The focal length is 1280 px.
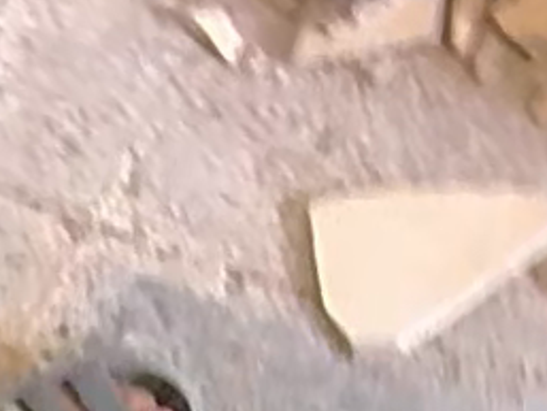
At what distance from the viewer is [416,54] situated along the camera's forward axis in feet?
3.883

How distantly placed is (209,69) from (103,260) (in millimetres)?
215

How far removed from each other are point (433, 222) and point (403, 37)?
0.193 metres

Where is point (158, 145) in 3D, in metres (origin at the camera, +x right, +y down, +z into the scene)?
(-0.103, -0.054, 1.191)

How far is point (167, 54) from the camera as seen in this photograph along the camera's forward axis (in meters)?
1.240

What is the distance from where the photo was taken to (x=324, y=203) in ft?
3.725

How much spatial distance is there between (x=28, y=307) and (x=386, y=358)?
0.312 metres

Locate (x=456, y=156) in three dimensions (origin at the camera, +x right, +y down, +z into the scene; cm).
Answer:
(16.3, -4.4, 114.2)

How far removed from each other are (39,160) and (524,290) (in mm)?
458

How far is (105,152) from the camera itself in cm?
119.6

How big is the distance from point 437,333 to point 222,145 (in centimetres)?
27.4

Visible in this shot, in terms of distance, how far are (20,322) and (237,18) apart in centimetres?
35.6

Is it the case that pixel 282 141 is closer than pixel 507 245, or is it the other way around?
pixel 507 245

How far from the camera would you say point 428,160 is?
114.7 cm

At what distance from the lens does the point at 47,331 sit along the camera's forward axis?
110.9 centimetres

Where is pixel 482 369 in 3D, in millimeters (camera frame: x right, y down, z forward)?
(169, 133, 1029)

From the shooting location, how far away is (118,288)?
112.1cm

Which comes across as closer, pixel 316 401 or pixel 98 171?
pixel 316 401

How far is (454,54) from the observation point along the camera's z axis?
117.7 cm

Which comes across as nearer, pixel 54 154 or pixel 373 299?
pixel 373 299

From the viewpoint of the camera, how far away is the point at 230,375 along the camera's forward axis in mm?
1054
